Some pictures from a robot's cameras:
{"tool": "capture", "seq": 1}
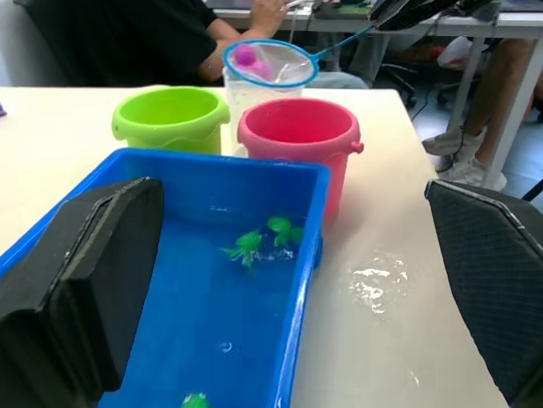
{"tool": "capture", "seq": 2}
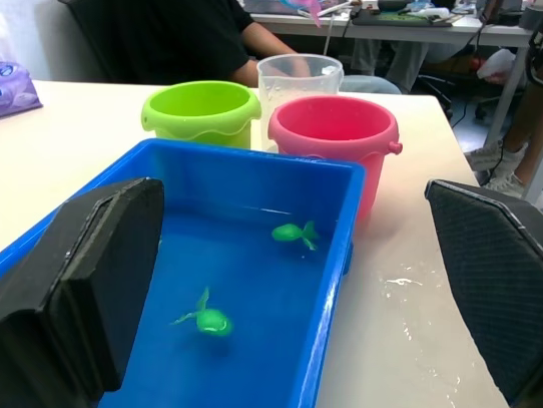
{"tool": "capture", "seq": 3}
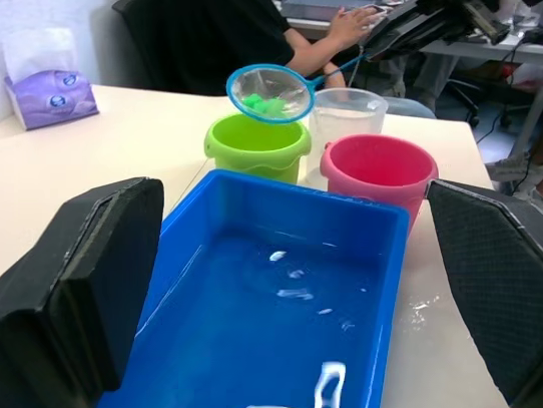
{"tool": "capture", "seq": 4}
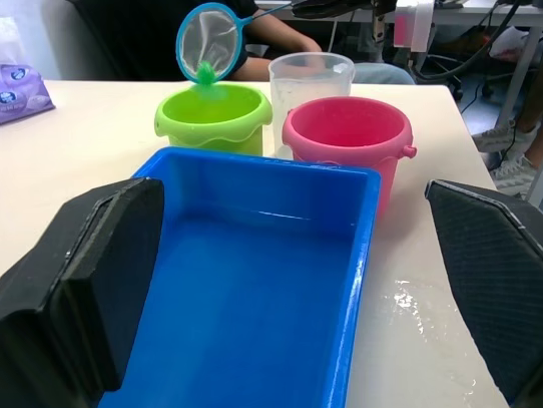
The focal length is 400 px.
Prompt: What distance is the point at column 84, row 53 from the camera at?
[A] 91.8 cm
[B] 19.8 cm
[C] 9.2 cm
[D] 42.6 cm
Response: A

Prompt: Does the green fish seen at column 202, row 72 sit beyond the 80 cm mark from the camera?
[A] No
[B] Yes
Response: A

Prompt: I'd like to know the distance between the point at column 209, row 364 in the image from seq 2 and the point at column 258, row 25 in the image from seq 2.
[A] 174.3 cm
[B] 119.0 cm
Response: B

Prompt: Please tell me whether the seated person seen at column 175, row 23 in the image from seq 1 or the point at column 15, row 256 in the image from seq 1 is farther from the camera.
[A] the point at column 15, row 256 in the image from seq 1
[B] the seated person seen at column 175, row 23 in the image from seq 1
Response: B

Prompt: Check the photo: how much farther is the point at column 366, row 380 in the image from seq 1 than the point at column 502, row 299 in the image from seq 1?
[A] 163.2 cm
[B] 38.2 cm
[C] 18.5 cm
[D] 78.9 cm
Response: C

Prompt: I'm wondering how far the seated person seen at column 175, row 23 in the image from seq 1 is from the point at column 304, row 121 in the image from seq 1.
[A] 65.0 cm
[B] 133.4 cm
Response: A

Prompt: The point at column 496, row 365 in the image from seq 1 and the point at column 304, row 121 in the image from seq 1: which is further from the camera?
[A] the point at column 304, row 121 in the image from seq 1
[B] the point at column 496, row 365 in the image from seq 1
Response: A

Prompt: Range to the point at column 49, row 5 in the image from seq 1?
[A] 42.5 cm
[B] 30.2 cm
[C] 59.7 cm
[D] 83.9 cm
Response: D

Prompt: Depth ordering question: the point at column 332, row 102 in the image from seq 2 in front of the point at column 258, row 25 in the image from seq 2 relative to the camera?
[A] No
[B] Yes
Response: B

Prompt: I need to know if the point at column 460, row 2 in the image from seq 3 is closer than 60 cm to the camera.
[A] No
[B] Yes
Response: B

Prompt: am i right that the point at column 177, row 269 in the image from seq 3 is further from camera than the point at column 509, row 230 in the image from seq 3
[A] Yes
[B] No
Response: A

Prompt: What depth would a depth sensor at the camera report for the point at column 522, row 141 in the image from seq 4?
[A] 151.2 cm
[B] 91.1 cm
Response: A

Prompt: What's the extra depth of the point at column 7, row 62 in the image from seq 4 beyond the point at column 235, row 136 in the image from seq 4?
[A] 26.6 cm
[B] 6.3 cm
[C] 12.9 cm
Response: A

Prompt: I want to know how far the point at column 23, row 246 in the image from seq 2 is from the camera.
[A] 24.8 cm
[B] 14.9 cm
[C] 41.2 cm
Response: A

